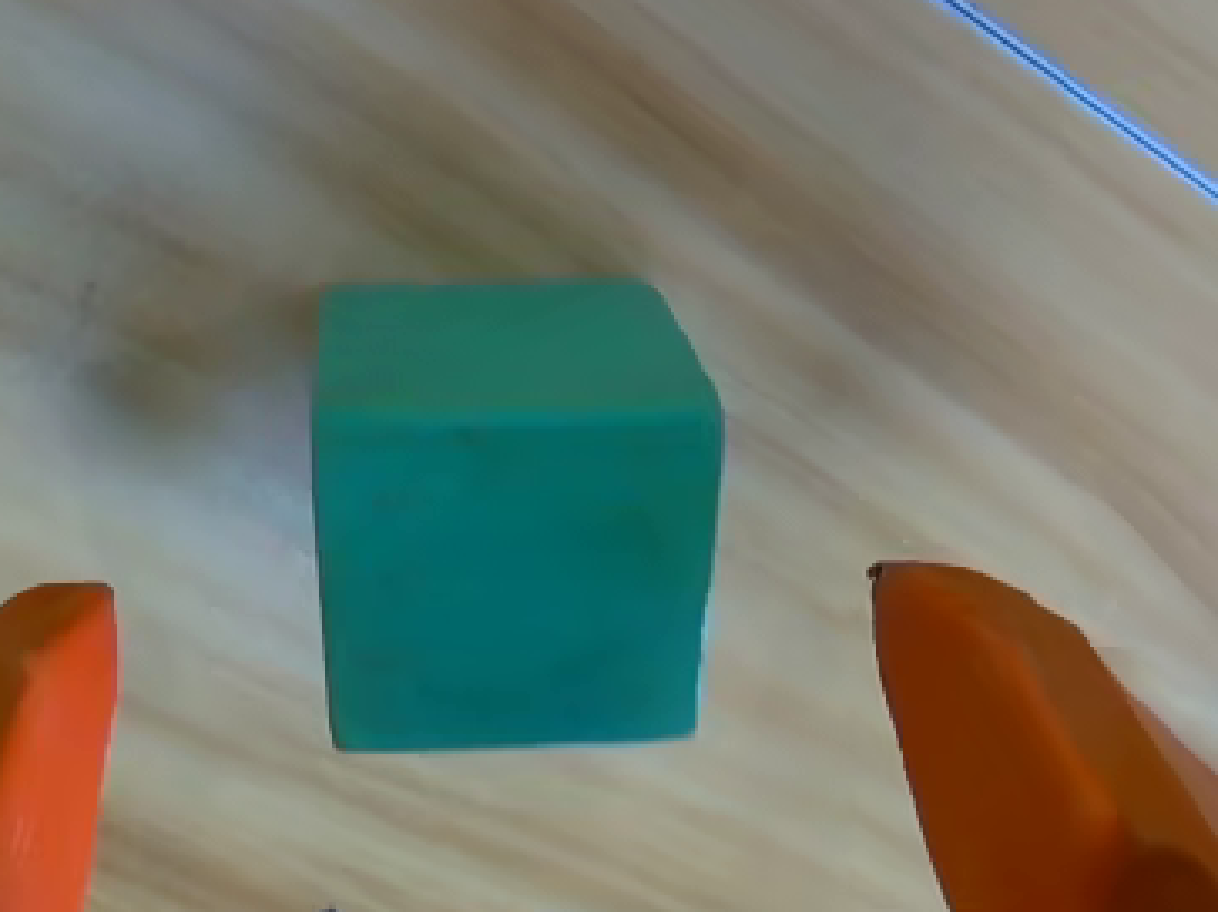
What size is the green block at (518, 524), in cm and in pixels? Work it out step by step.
Physical span ≈ 5.3 cm
Edge pixels: (514, 287), (522, 746)
Span in pixels = sqrt((522 - 514)^2 + (746 - 287)^2) = 459 px
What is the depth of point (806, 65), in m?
0.15
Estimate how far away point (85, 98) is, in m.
0.15
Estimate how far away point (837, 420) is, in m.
0.17
